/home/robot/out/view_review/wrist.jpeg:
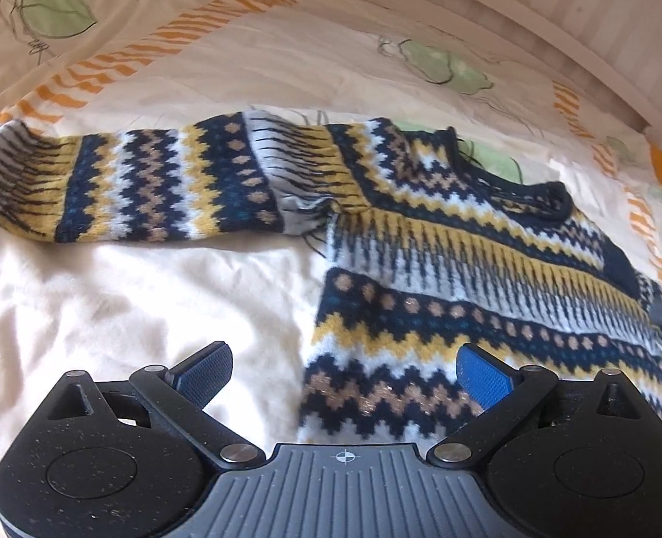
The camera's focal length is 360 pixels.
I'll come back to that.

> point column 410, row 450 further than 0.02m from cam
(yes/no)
yes
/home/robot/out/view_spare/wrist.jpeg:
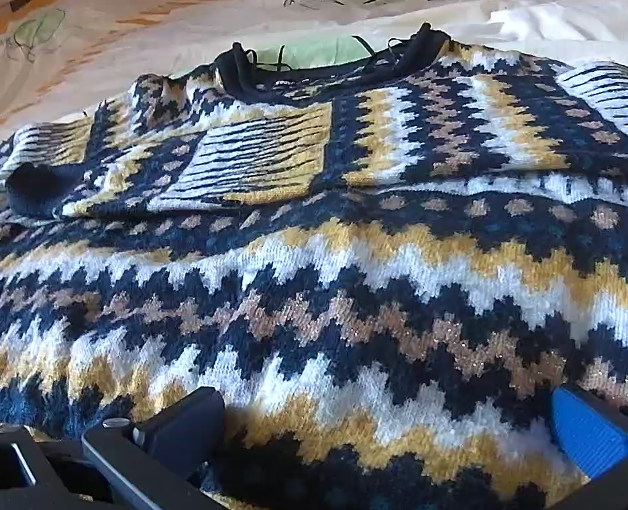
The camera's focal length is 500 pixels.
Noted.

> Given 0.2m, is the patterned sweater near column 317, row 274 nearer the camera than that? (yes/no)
yes
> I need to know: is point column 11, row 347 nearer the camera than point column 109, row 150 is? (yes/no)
yes
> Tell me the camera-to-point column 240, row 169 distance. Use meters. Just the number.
0.257
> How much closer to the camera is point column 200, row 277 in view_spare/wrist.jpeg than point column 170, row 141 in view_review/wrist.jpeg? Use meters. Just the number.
0.060
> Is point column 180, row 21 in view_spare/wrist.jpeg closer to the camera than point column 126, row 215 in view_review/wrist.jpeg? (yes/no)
no
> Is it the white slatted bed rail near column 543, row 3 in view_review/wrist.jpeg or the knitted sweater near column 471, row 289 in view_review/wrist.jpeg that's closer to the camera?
knitted sweater
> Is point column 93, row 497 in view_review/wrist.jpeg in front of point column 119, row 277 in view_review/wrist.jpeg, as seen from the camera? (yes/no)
yes
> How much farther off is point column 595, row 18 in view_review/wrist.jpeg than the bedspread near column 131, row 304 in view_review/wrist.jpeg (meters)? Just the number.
0.526
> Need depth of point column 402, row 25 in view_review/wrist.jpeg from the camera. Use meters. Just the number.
0.746
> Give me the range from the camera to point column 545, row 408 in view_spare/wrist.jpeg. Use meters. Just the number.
0.113
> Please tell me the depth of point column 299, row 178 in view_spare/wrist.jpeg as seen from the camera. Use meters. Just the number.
0.224
